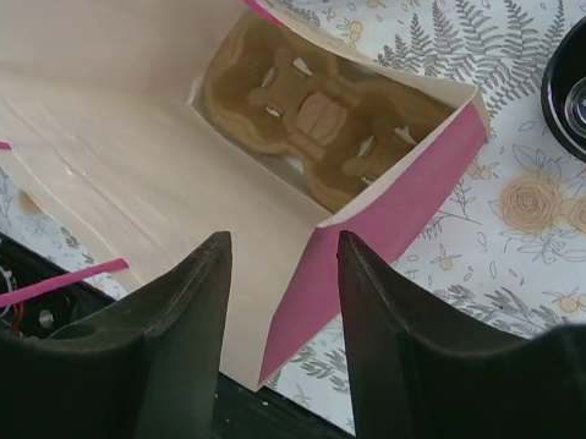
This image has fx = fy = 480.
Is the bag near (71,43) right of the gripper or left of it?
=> Hmm, left.
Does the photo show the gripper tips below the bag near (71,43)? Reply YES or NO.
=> YES.
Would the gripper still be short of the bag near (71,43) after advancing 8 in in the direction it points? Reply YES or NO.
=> NO
